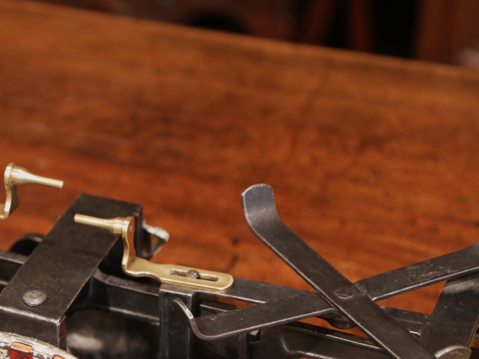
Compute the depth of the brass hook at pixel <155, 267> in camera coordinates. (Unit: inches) 40.0 inches
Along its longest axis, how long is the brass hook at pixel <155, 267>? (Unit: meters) 0.095 meters
